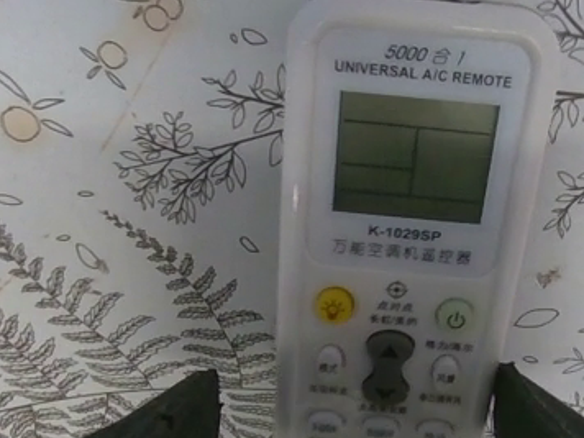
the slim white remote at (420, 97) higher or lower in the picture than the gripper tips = Higher
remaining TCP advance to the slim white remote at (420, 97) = 2 centimeters
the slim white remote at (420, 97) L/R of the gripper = Right
